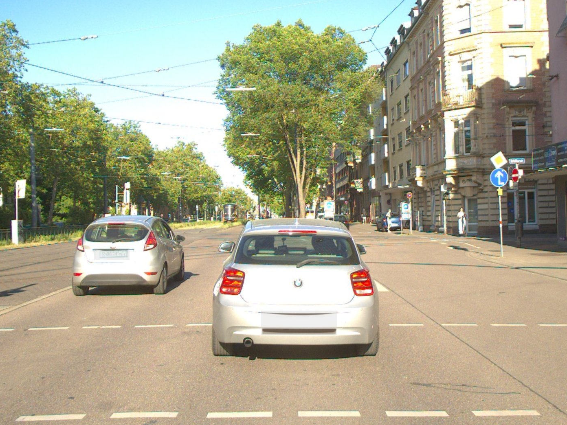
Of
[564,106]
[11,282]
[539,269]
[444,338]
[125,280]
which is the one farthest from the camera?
[564,106]

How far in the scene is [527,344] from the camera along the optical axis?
24.8 feet

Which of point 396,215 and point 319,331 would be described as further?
point 396,215

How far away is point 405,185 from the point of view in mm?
55163

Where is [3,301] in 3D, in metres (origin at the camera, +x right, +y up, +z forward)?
(-4.90, -1.48, 11.72)

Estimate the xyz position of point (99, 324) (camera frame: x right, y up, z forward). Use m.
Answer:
(-2.52, -1.46, 9.11)

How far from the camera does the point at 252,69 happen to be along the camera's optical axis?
58122mm

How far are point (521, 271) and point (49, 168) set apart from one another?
67.1 metres

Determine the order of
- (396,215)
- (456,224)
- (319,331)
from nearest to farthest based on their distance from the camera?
(319,331), (456,224), (396,215)

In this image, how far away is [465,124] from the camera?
136 feet

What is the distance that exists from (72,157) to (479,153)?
53487mm

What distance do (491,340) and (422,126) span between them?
4378 cm

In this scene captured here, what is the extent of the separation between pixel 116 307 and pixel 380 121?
61362 mm

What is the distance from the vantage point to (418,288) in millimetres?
13122

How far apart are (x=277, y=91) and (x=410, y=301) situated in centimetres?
4313

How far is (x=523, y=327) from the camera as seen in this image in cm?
864

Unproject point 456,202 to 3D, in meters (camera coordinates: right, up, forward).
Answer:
(11.29, 0.63, 42.53)

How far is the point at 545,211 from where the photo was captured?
4073 centimetres

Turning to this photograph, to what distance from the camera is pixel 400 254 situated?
23.2m

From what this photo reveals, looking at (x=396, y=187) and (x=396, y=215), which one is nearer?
(x=396, y=215)

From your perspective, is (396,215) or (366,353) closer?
(366,353)

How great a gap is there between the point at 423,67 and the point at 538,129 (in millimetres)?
12384

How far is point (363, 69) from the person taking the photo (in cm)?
5850
